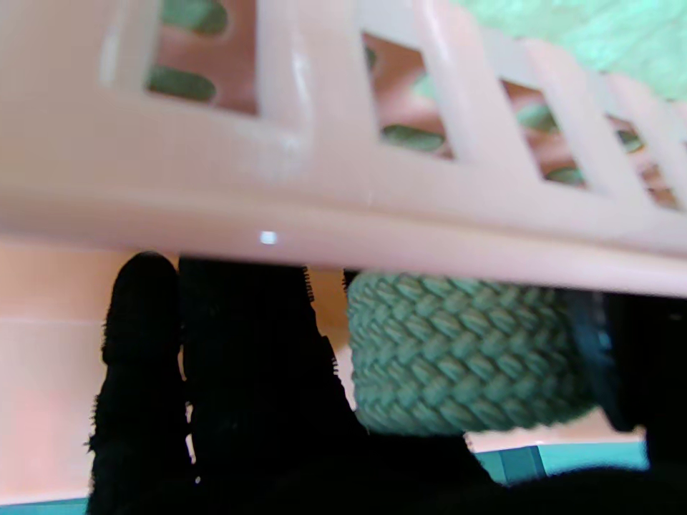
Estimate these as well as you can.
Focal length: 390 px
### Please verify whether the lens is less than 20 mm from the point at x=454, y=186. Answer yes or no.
no

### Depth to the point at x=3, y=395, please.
112 mm

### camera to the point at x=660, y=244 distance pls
59 mm

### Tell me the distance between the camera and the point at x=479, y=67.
63 mm

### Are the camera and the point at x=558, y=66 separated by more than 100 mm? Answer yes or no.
no

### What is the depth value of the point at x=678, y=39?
82 mm

